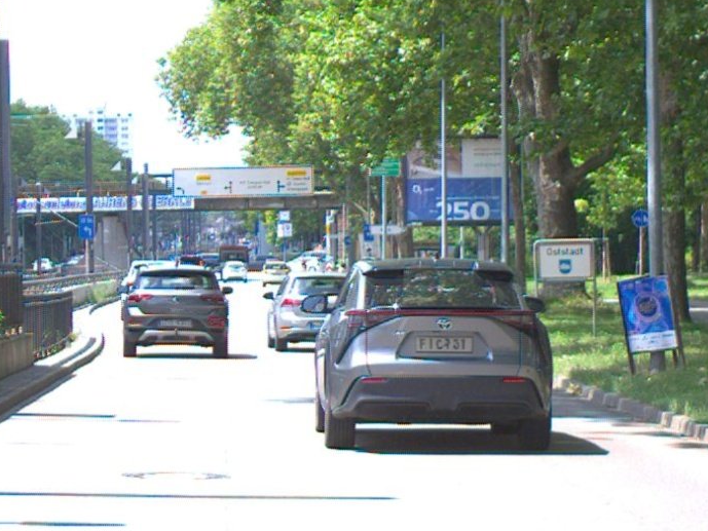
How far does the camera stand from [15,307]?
136ft

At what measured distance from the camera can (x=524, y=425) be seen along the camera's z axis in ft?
93.2

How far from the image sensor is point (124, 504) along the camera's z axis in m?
21.9

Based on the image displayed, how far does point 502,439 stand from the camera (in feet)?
101

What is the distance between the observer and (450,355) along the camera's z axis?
28.0 metres
